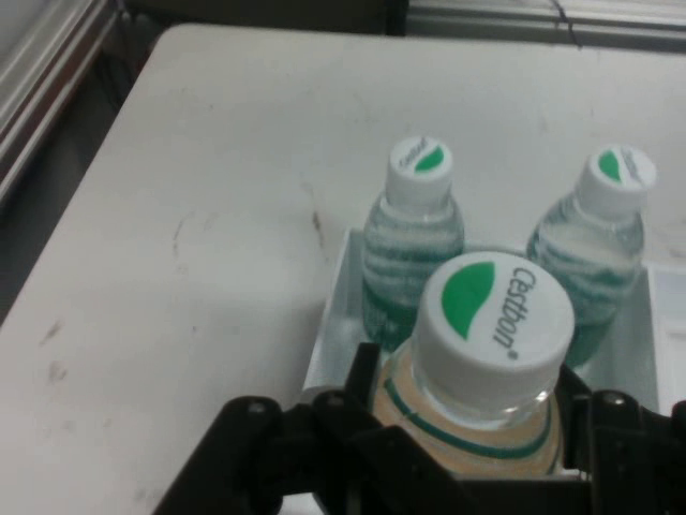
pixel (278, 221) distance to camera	55.2 cm
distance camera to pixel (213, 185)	58.2 cm
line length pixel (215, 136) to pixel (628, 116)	39.3 cm
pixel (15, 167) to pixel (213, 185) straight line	28.9 cm
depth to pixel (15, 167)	72.6 cm
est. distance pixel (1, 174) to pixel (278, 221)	35.3 cm
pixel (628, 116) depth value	62.1 cm
